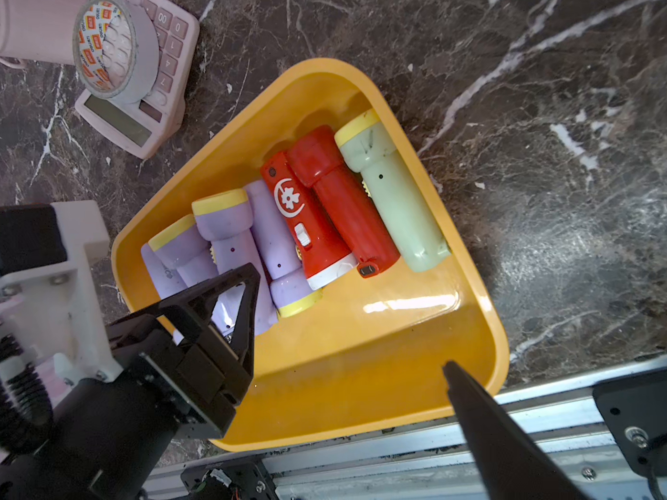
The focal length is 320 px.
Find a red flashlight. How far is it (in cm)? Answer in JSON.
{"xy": [314, 157], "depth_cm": 26.2}
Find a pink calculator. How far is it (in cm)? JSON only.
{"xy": [142, 123], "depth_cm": 35.0}
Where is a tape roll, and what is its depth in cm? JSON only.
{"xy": [114, 41], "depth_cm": 31.9}
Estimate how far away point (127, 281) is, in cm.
33.4
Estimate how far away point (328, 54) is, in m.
0.29
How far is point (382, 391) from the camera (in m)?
0.28
